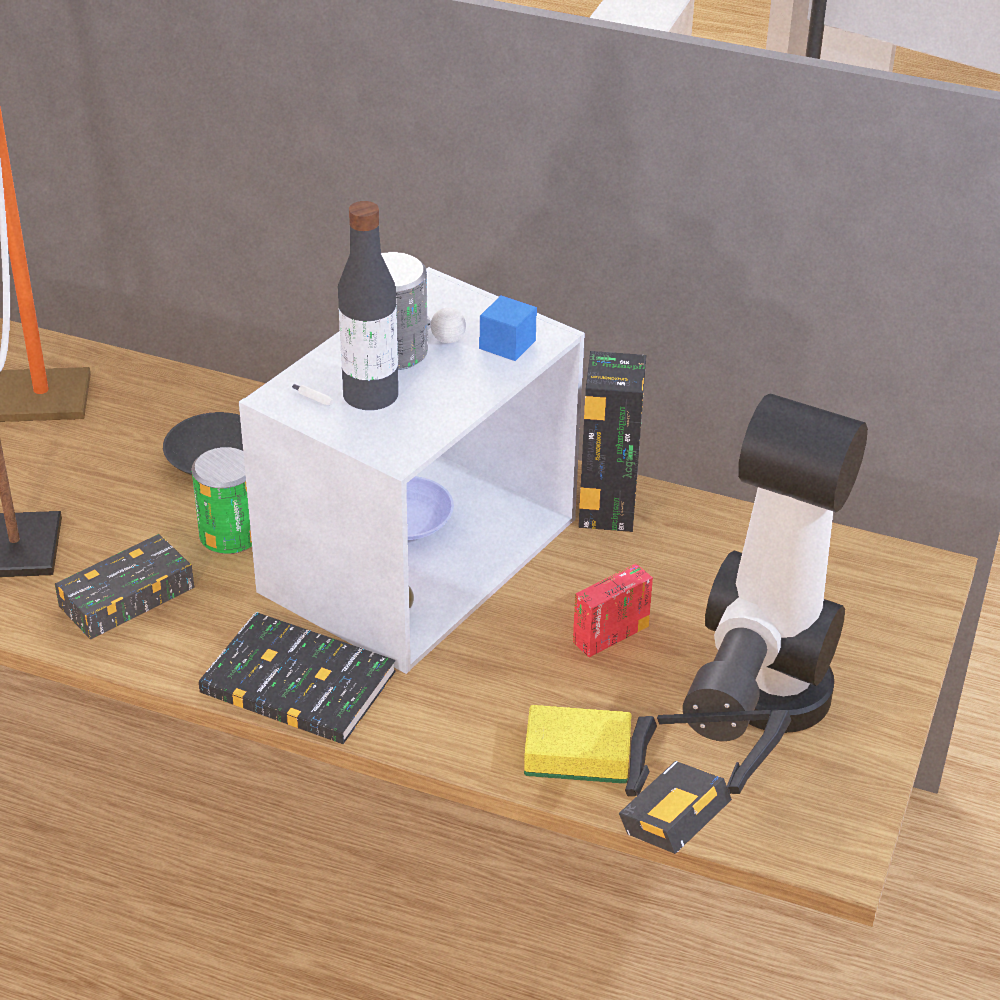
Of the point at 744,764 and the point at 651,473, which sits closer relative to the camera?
the point at 744,764

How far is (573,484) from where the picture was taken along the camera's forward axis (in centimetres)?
230.8

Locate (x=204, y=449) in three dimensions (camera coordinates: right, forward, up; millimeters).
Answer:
(-374, 2442, 64)

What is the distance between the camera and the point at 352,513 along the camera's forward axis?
2.048 m

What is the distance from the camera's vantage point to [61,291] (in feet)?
9.909

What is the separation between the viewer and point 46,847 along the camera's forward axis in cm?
288.8

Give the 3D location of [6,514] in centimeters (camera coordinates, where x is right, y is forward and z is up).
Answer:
(-57.7, 225.5, -1.7)

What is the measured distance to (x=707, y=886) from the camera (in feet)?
9.343

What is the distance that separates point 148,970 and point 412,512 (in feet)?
2.778

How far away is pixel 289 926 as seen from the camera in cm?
278.2

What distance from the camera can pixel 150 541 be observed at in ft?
7.398

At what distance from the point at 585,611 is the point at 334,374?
14.96 inches

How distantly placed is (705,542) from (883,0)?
1.564 m

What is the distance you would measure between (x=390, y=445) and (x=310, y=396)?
11.7 cm

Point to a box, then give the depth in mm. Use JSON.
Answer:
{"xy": [124, 586], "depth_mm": 2195}

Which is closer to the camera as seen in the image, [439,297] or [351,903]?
[439,297]

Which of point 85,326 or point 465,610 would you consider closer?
point 465,610

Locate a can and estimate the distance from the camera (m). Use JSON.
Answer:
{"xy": [222, 500], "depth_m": 2.236}

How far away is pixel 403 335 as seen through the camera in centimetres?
208.3
